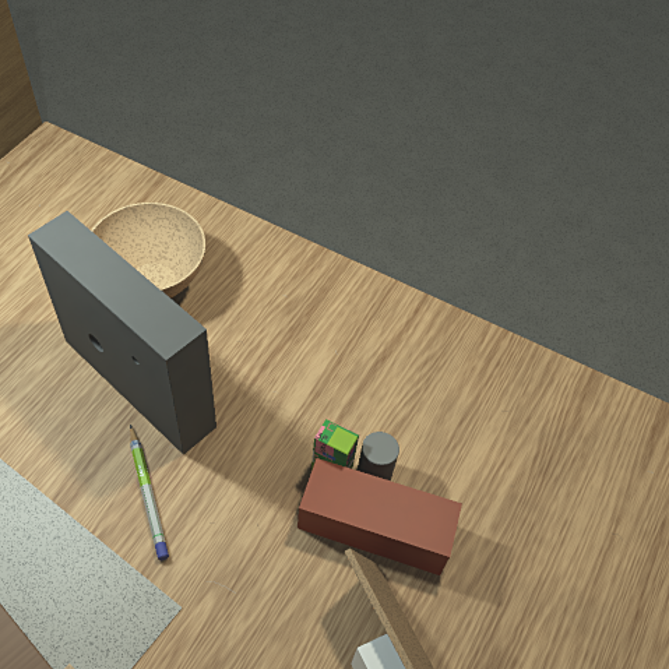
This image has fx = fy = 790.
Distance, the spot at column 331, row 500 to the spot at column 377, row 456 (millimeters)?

57

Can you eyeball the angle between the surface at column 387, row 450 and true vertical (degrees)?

90

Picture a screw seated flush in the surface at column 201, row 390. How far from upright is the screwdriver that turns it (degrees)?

90

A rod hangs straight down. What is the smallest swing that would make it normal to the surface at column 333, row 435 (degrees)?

0

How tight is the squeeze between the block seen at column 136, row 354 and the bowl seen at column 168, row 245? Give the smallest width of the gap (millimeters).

9

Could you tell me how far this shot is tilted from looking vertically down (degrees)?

36

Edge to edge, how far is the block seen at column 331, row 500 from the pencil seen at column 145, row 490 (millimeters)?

114

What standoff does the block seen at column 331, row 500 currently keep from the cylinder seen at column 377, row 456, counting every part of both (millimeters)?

9

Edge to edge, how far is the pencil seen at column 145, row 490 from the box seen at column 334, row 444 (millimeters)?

144

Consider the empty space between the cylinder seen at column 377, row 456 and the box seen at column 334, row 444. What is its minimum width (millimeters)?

4

